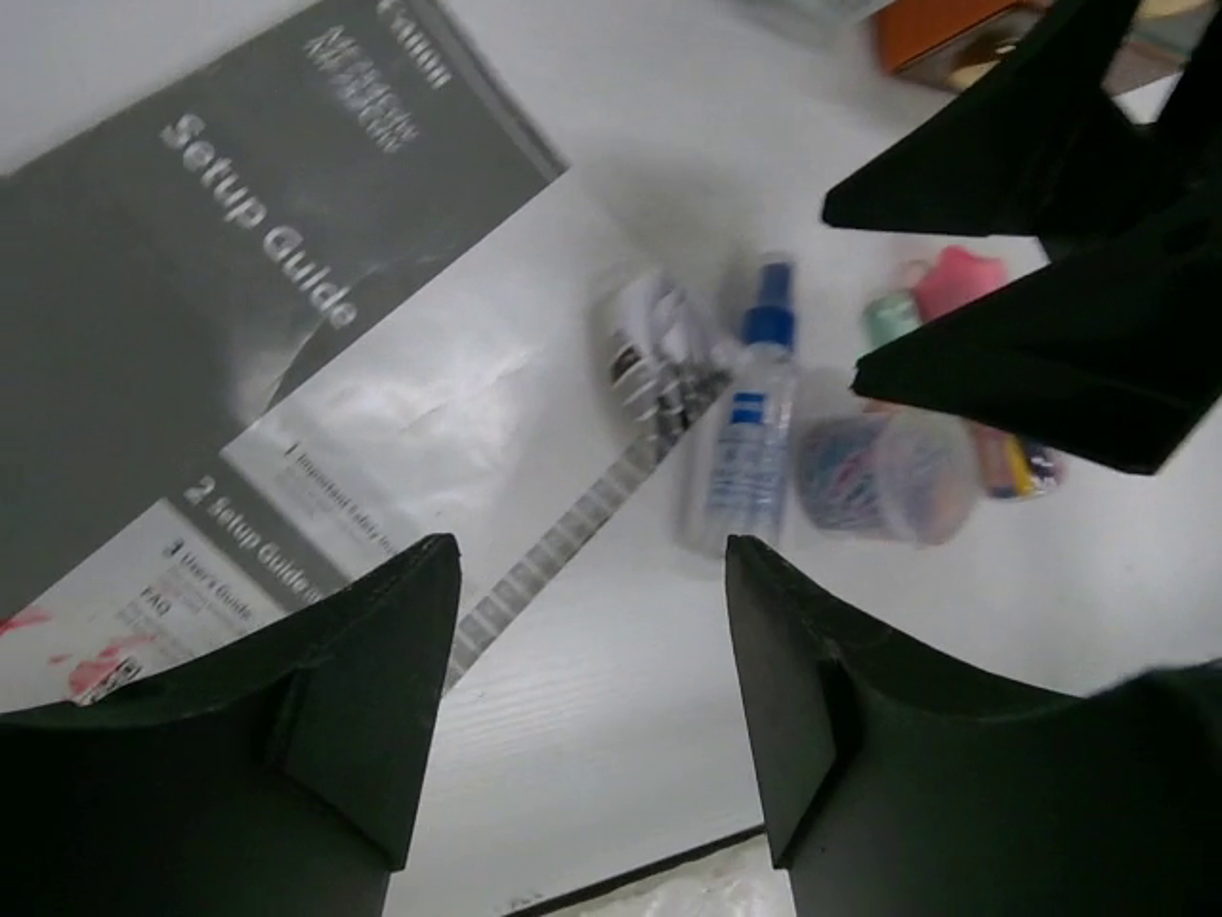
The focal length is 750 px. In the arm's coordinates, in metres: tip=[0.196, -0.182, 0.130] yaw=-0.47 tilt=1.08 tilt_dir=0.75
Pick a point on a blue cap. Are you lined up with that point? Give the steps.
Blue cap: pixel (770, 319)
Going straight down, the gripper lands at: (404, 544)
Offset right in the image ~ 0.144 m
Offset up in the image ~ 0.091 m
Image right, in the arm's axes = (cos(yaw), sin(yaw)) = (cos(-0.47), sin(-0.47)) = (0.892, -0.453)
Image up, in the arm's axes = (-sin(yaw), cos(yaw)) = (0.453, 0.892)
Move = offset right * image right + offset up * image up = 0.144 * (0.892, -0.453) + 0.091 * (0.453, 0.892) = (0.170, 0.016) m
New position = tip + move = (0.196, -0.182) + (0.170, 0.016) = (0.366, -0.166) m
Length of the move = sqrt(0.170**2 + 0.016**2) = 0.171 m
Lined up (within 0.02 m)? 0.171 >= 0.02, so no
